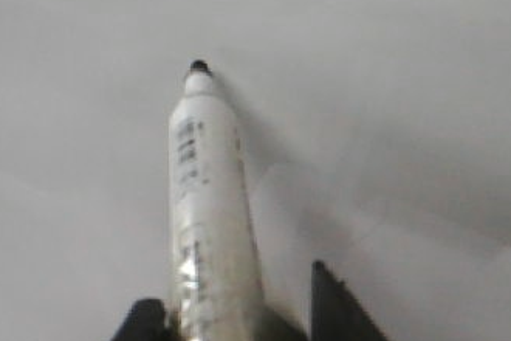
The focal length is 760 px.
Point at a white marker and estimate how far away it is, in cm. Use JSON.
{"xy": [217, 298], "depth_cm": 11.7}
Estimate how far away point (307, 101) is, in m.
0.187
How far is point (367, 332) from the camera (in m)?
0.098
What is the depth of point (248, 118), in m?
0.200
